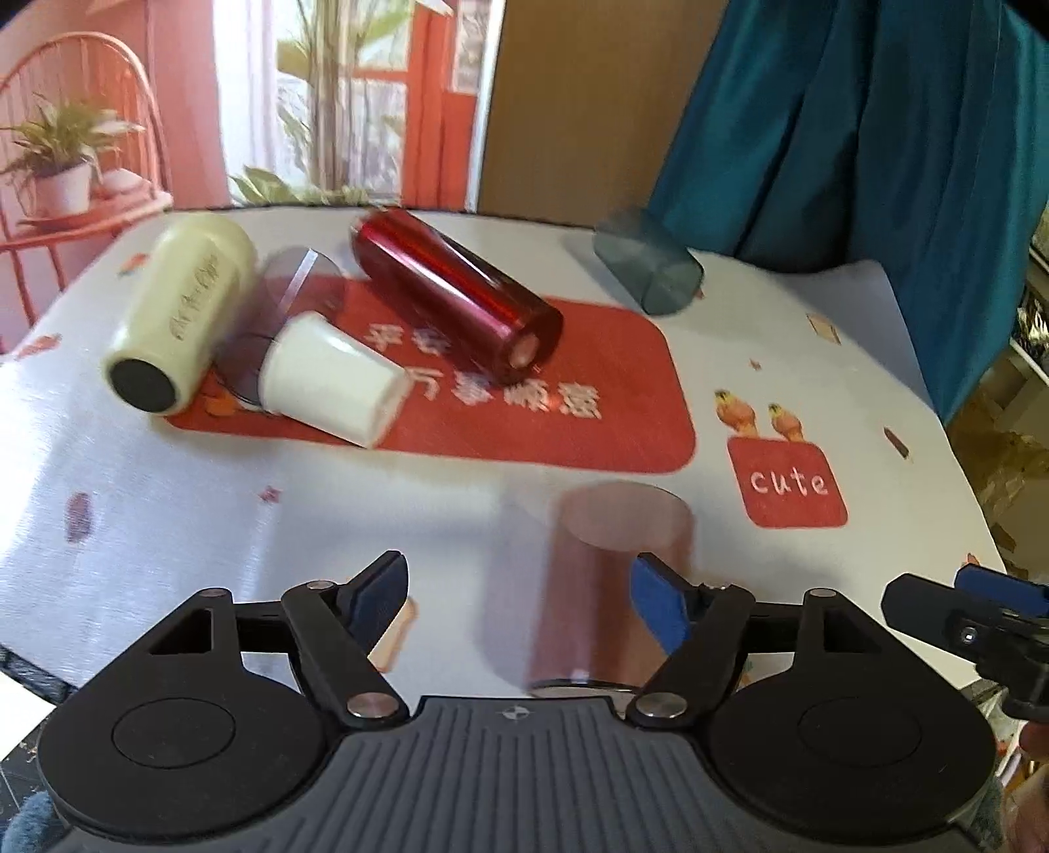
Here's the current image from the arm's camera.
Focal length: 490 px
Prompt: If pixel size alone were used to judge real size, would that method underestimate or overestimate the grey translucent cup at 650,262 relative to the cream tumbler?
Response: Underestimate.

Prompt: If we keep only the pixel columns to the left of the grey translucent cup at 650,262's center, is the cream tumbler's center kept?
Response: Yes.

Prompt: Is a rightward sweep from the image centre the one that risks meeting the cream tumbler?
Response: No.

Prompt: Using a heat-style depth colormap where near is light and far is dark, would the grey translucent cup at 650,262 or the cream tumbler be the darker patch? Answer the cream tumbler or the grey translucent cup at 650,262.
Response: The grey translucent cup.

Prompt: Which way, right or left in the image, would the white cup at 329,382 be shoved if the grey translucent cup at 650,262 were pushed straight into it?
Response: Left.

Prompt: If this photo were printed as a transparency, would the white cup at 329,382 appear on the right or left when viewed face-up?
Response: Left.

